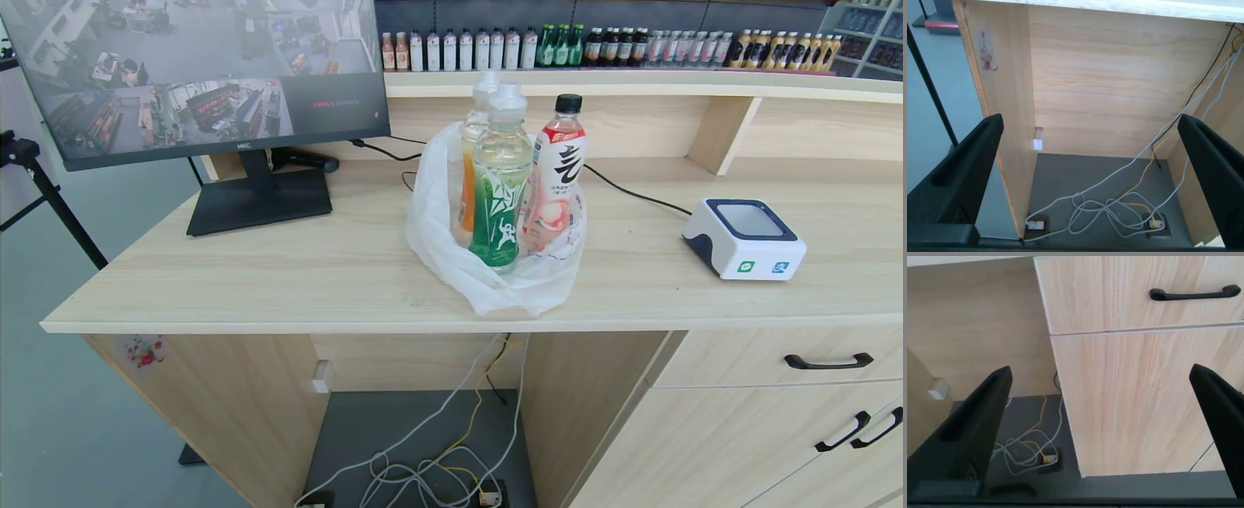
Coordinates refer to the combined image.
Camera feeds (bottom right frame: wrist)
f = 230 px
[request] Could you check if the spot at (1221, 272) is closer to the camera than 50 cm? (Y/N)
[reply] Y
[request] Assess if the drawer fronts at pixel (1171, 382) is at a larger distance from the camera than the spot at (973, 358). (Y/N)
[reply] N
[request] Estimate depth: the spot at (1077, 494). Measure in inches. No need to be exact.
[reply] It's roughly 42 in from the lens.
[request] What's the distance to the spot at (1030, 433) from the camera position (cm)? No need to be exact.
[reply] Roughly 128 cm from the viewpoint.
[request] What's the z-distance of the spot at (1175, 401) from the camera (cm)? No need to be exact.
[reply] Roughly 57 cm from the viewpoint.
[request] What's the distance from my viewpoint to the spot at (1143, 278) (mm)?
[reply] Approximately 320 mm.
